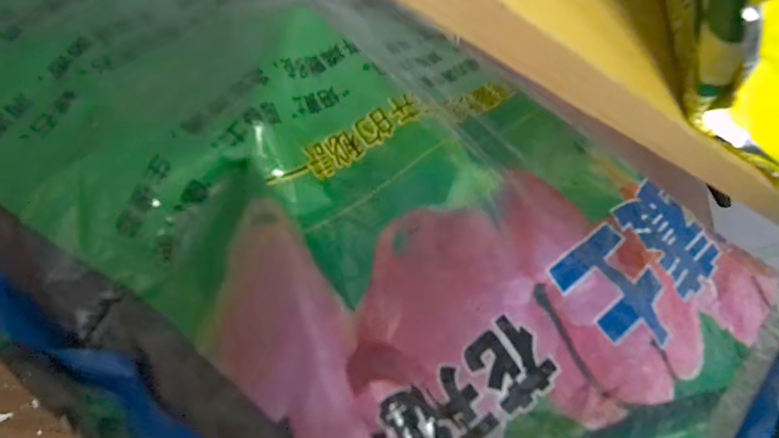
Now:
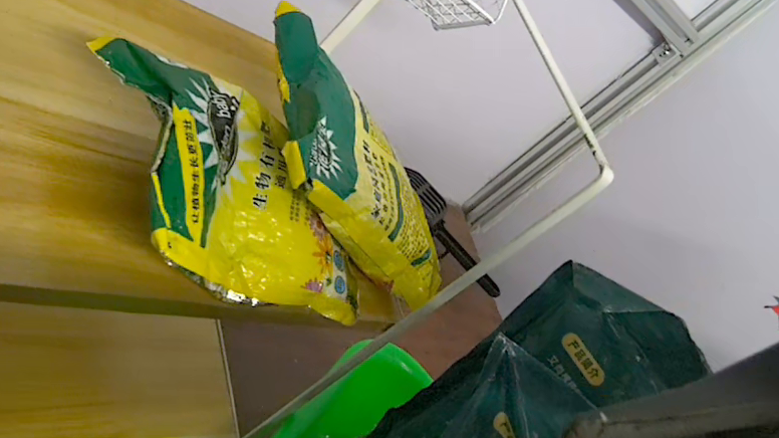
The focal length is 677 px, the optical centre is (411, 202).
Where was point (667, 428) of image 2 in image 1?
moved
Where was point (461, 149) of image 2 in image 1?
hidden
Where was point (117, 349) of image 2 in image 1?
hidden
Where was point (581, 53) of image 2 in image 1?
out of view
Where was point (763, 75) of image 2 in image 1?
out of view
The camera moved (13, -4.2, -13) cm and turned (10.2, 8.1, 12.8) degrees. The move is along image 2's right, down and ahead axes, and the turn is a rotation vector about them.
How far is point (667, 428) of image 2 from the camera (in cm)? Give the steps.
Match in image 1: it moved, so can't triangulate
Depth by eye ≈ 19.8 cm
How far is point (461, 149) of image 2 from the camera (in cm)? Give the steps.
Match in image 1: hidden, so can't triangulate
Depth by eye ≈ 99.0 cm
